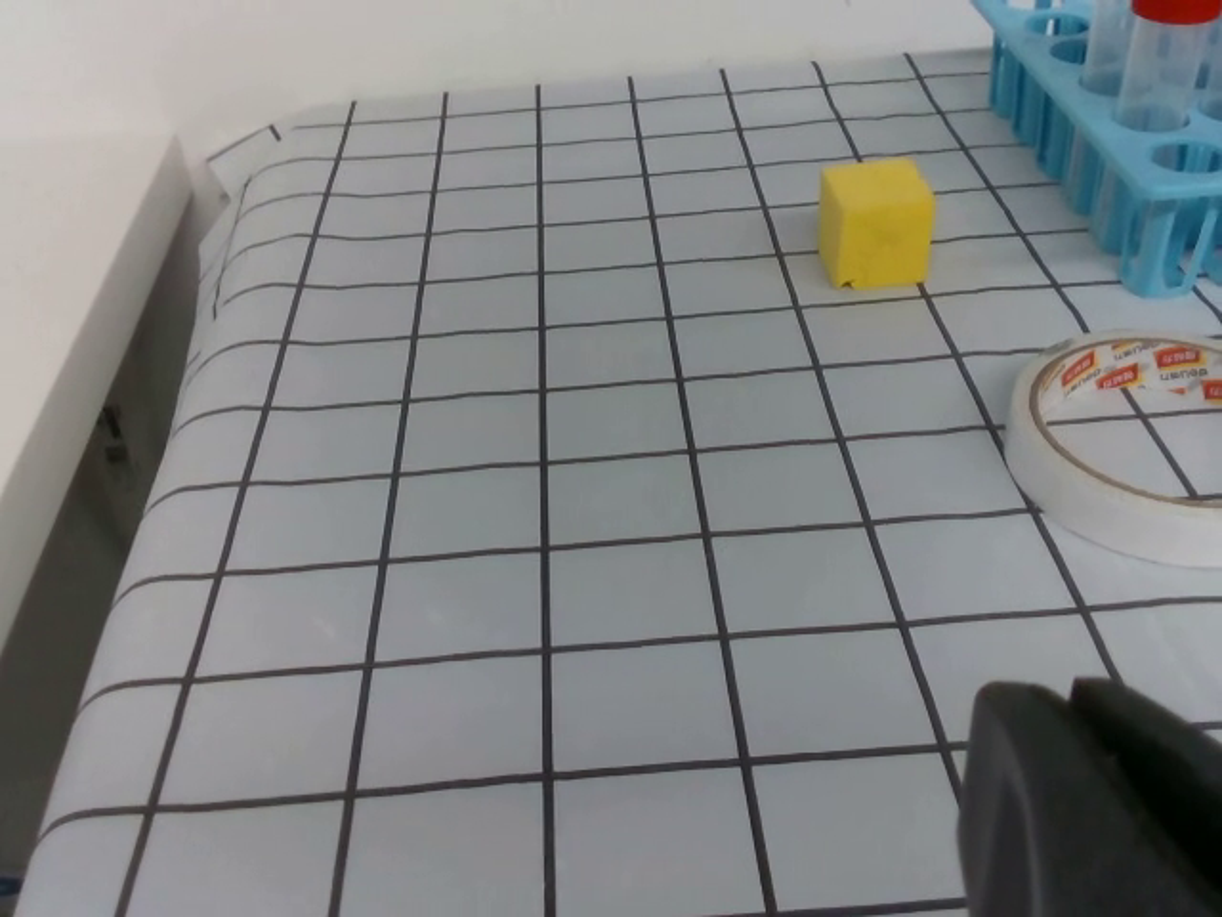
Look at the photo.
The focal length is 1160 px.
[request] After exchanging the two side halves of this picture, would the left half contain the tape roll?
[reply] Yes
[request] With x set to the yellow cube at [875, 205]'s center column, would img[:, :x] contain the test tube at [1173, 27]'s center?
[reply] No
